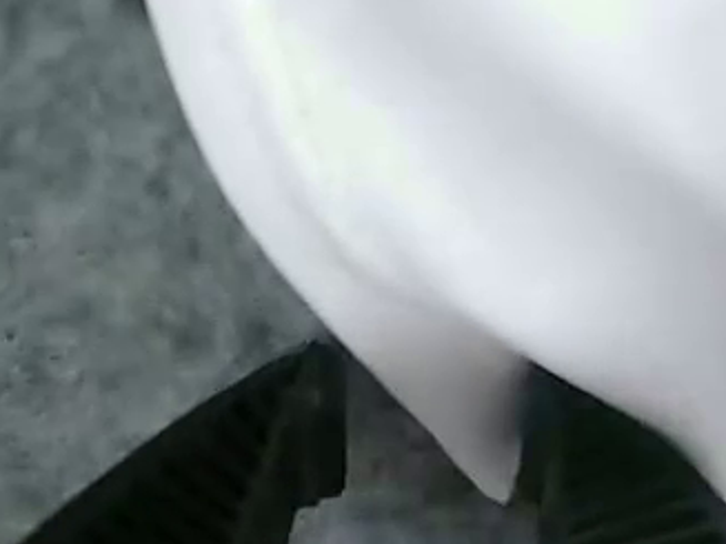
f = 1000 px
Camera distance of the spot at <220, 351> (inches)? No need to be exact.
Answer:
5
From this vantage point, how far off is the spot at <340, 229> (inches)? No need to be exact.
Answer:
4
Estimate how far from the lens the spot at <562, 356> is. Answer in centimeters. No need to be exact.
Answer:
12
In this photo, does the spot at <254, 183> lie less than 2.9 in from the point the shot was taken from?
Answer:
no
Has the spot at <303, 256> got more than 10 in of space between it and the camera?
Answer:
no
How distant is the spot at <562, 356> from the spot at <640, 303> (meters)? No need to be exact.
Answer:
0.01
